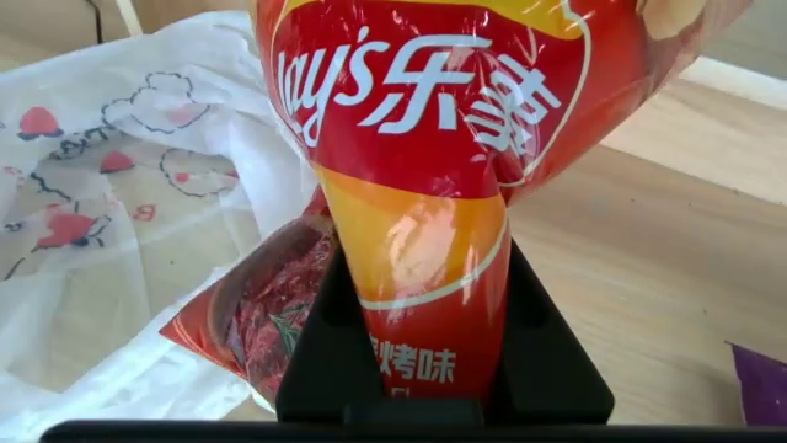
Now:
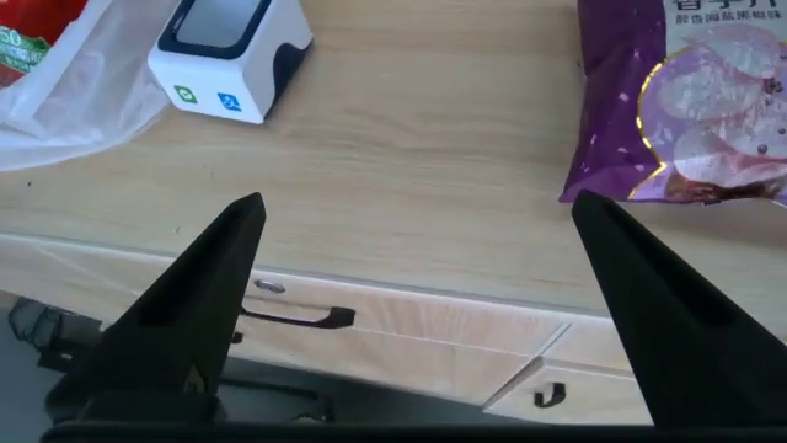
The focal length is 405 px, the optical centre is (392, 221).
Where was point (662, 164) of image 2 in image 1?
out of view
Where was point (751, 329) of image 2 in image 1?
on the gripper
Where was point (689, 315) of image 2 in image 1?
on the gripper
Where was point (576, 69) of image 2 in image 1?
out of view
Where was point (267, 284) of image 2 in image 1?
out of view
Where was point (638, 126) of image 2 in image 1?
out of view
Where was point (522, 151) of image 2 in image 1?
out of view
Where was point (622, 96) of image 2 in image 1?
out of view
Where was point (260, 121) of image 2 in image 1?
out of view
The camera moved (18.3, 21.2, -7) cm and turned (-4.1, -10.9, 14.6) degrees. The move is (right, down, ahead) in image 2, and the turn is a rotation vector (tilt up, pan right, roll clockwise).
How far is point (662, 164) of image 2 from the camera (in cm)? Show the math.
Match in image 1: out of view, so can't triangulate
Estimated depth ≈ 22.9 cm
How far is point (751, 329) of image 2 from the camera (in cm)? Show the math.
Match in image 1: it moves with the camera, so can't triangulate
Estimated depth ≈ 7.2 cm
